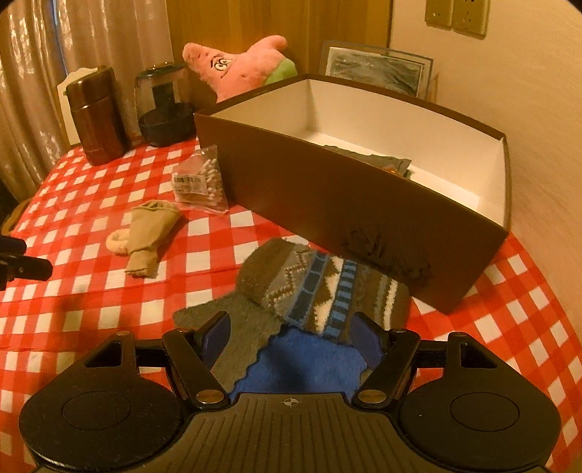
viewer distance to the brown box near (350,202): 230 mm.
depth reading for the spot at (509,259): 272 mm.
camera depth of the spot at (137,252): 279 mm.
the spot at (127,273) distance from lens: 270 mm.
